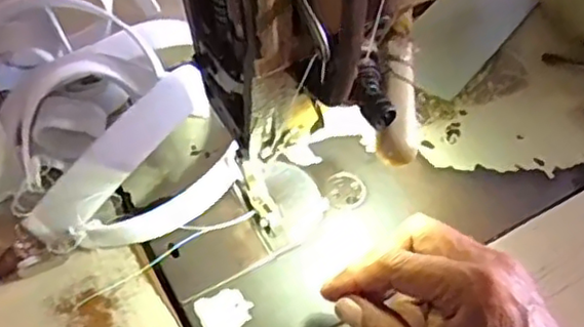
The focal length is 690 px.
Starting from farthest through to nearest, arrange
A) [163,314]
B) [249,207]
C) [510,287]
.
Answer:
[249,207]
[163,314]
[510,287]

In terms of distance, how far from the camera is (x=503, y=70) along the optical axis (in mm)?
464

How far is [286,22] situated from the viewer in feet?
0.833

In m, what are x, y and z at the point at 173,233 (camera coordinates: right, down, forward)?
(-0.065, 0.039, 0.393)

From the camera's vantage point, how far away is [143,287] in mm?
373

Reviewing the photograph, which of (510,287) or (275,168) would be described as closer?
(510,287)

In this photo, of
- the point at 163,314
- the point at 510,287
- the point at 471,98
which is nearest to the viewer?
the point at 510,287

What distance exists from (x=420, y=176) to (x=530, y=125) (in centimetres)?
8.5

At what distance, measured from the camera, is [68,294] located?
1.220 ft

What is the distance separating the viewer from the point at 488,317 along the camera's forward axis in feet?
0.927

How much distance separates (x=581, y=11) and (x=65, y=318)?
386mm

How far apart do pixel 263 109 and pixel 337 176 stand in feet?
0.411

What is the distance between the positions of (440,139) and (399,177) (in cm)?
4.1

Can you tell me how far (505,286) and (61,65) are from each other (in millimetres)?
274

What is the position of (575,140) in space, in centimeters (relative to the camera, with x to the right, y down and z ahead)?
(18.1, -1.4, 42.7)

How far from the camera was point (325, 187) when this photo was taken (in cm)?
41.1

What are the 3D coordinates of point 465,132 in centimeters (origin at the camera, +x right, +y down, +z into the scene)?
(11.1, -2.0, 43.4)

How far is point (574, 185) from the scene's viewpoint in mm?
412

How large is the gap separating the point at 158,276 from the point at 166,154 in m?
0.082

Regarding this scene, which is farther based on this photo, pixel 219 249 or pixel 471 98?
pixel 471 98

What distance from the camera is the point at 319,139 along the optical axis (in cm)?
42.9

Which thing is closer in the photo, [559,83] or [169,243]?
[169,243]

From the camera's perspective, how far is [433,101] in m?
0.449
